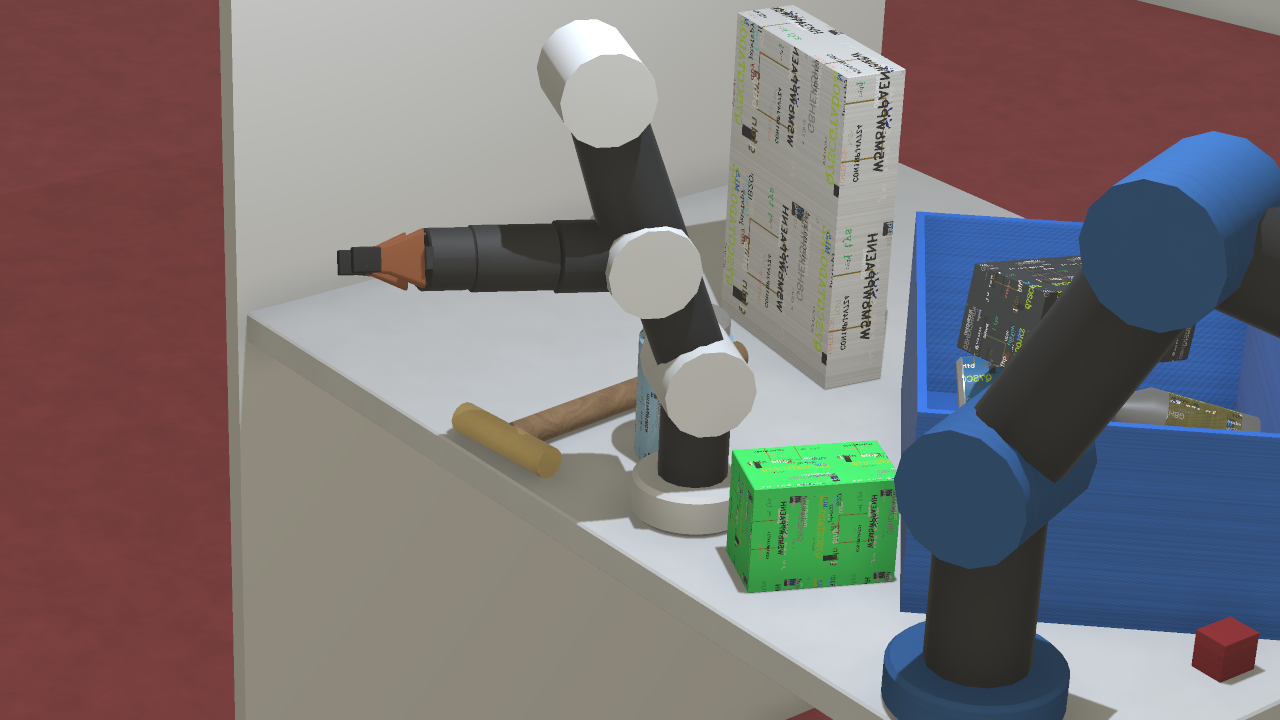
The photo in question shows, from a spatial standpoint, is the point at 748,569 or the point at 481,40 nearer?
the point at 748,569

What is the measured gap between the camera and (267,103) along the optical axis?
8.621 ft

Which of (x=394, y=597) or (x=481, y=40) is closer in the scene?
(x=481, y=40)

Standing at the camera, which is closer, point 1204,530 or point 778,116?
point 1204,530

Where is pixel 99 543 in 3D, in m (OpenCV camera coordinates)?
(-0.687, 0.233, 3.727)

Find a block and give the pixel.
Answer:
[1225, 649]

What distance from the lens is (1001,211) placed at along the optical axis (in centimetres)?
299.8

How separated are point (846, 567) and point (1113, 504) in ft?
0.708

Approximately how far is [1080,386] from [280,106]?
3.150ft

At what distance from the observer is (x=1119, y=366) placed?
1930mm

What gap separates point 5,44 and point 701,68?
2.796 metres

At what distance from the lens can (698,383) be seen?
228.5 centimetres

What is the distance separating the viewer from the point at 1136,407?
2.282 meters

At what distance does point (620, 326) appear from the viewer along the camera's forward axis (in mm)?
2702

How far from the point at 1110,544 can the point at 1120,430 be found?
9.5 cm

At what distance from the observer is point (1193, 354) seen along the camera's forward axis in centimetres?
255.9

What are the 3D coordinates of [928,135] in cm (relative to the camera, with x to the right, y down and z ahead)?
(51.1, -39.8, 519.5)

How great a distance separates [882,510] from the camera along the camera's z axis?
225.3 centimetres
